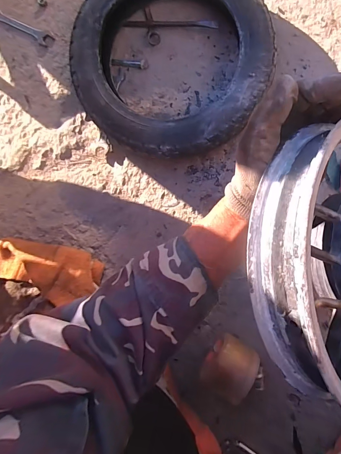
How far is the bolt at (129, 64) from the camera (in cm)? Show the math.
Endpoints: (110, 63), (148, 65)
Physical size ~ 7.4 cm
Size in pixels = sqrt((148 - 110)**2 + (65 - 63)**2) = 38 px
Focal length ~ 290 px
Distance from the camera = focal length * physical size / size in pixels = 290 * 7.4 / 38 = 56.5 cm
